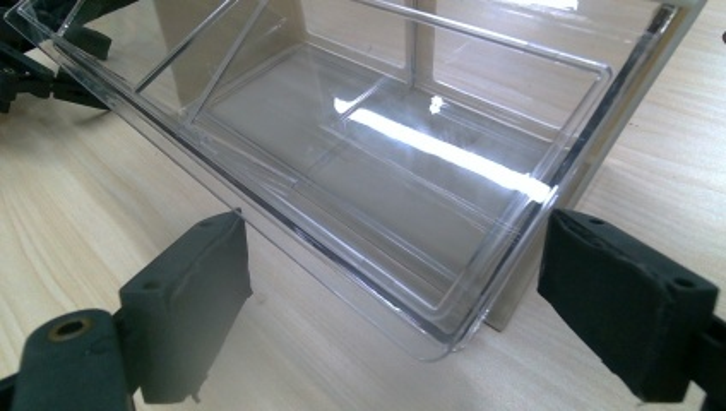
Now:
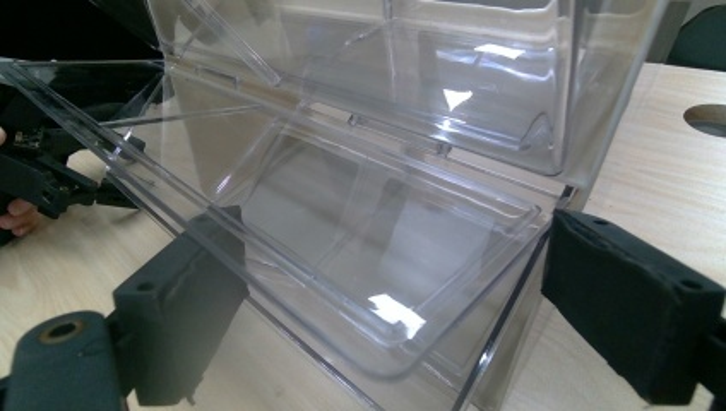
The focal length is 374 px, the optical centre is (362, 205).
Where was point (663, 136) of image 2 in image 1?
[697, 55]
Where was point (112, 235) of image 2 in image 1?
[74, 136]
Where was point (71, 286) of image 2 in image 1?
[26, 188]
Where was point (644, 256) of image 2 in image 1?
on the gripper
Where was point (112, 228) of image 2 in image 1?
[74, 129]
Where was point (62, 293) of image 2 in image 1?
[16, 194]
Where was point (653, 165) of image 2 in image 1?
[683, 84]
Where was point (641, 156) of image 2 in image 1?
[670, 75]
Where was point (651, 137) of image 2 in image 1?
[683, 57]
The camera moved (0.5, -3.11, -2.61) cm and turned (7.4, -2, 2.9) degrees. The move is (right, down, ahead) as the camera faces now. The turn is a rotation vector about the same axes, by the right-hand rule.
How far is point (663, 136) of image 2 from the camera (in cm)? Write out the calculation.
Match in image 1: (697, 55)
Lens distortion: small
With the camera's turn undone = (697, 55) rotated by (-7.4, 2, -2.9) degrees = (698, 88)
Parallax in y = 88 - 136 = -48 px
Pixels from centre = 88 - 205 = -117 px
Depth = (focal length * move down - pixels from centre * move ahead) / parallax = (374 * (-3.11) - (-117) * (-2.61)) / (-48) = (-1163.14 - 305.37) / (-48) = -1468.51 / (-48) = 30.6 cm
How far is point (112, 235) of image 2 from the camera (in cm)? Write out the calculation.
Match in image 1: (74, 136)
Lens distortion: small
With the camera's turn undone = (74, 136) rotated by (-7.4, 2, -2.9) degrees = (96, 200)
Parallax in y = 200 - 235 = -35 px
Pixels from centre = 200 - 205 = -5 px
Depth = (focal length * move down - pixels from centre * move ahead) / parallax = (374 * (-3.11) - (-5) * (-2.61)) / (-35) = (-1163.14 - 13.05) / (-35) = -1176.19 / (-35) = 33.6 cm
